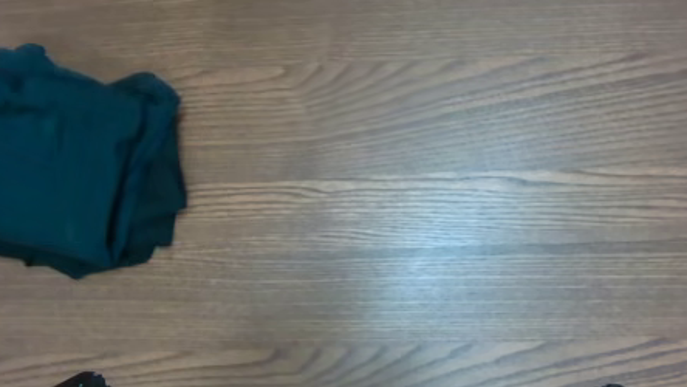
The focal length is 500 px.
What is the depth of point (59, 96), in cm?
43.3
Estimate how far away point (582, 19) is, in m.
0.517
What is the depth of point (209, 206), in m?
0.496
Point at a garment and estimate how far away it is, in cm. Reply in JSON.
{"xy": [58, 192], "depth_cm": 42.4}
